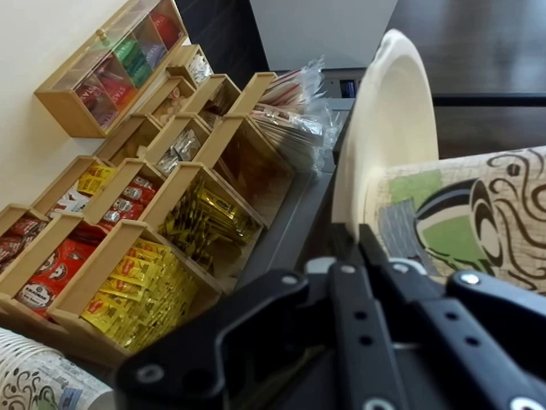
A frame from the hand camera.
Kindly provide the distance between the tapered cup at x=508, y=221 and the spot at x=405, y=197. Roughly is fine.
Approximately 0.05 meters
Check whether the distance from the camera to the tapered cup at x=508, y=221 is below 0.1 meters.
Nope
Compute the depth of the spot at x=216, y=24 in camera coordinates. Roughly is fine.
Approximately 2.54 meters
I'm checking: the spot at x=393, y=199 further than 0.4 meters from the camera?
Nope
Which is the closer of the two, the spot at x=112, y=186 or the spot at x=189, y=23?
The spot at x=112, y=186
